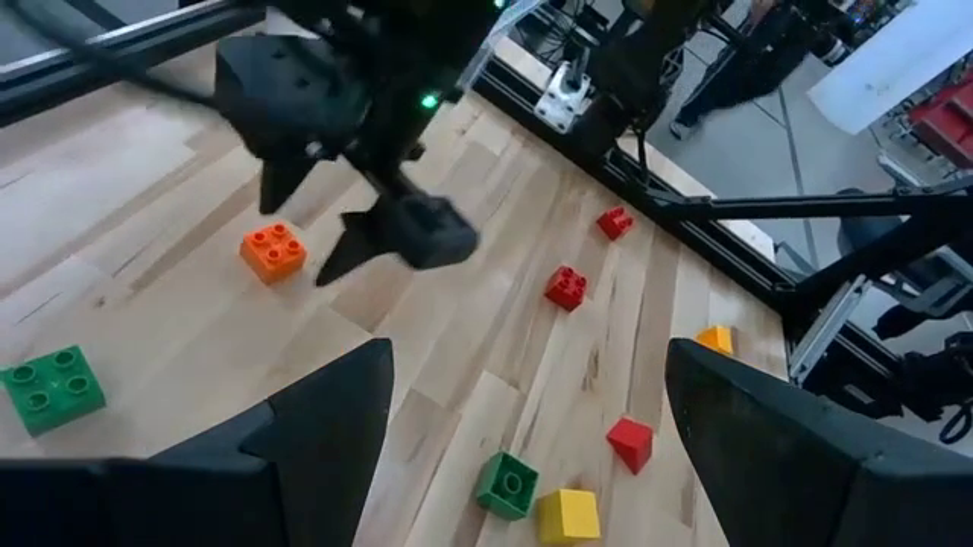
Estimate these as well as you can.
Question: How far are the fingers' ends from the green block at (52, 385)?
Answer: ~10.8in

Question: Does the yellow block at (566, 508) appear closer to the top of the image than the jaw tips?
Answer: no

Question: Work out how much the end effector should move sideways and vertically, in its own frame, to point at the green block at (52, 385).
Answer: 9.2in left and 3.2in down

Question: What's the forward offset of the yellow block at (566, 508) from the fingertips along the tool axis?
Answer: ~6.4in

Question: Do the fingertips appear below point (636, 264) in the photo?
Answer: yes

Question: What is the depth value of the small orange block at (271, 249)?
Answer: ~13.6in

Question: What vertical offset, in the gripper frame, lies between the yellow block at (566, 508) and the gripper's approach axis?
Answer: 8.0in down

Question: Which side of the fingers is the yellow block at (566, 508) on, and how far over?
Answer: 1.6in right

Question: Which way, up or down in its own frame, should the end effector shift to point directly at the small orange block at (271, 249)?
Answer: down

